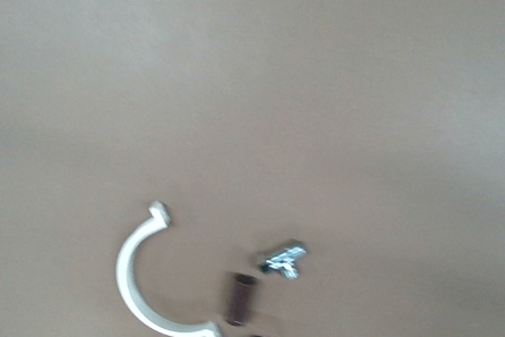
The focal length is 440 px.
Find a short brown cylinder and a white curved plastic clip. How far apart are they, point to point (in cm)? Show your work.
Short brown cylinder: pixel (244, 284), depth ≈ 54.4 cm
White curved plastic clip: pixel (208, 329), depth ≈ 57.1 cm
Difference across the image ≈ 7.9 cm
Depth difference = 57.1 - 54.4 = 2.7 cm
Total distance = sqrt(difference across the image^2 + depth difference^2) = sqrt(7.9^2 + 2.7^2) = 8.3 cm
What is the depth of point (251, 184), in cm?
53.7
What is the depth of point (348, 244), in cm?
54.8
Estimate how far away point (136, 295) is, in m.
0.576
